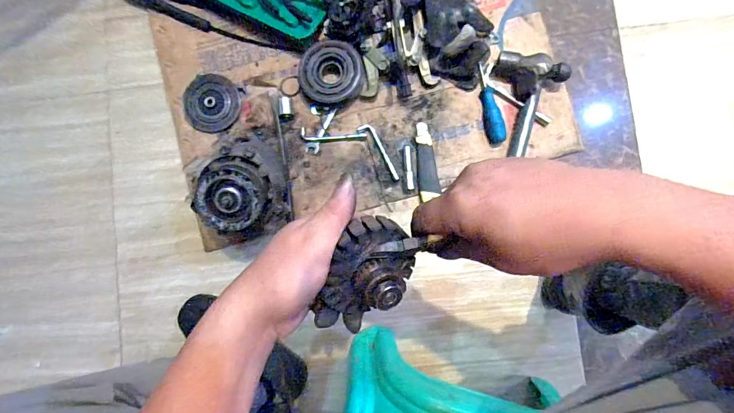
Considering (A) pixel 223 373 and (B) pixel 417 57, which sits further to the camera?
(B) pixel 417 57

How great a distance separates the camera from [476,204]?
23.5 cm

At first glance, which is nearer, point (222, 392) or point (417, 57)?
point (222, 392)

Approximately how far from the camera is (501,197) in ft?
0.76

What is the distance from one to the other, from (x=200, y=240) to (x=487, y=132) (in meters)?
0.56

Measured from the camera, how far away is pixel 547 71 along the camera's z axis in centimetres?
65.8

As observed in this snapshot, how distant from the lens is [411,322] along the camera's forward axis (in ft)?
2.32

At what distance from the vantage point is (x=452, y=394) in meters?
0.49

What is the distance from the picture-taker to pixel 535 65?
2.174ft

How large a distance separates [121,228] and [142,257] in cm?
6.8

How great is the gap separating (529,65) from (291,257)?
1.944 feet

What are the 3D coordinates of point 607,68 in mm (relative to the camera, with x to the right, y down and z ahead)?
(445, -256, 721)

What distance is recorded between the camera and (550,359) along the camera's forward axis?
683 mm

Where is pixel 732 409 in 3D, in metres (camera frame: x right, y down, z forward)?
(0.238, 0.132, 0.254)

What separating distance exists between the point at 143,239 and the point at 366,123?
1.545ft

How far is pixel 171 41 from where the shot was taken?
0.76 metres

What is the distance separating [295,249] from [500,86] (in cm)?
57.2

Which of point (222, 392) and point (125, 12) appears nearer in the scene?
point (222, 392)

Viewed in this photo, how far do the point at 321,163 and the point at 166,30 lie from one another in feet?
1.34

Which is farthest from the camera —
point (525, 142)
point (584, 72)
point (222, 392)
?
point (584, 72)

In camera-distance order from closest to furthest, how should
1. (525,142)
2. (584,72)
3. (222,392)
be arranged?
(222,392), (525,142), (584,72)

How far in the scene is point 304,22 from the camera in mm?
706

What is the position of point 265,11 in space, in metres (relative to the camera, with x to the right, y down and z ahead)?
(-0.187, -0.358, 0.715)
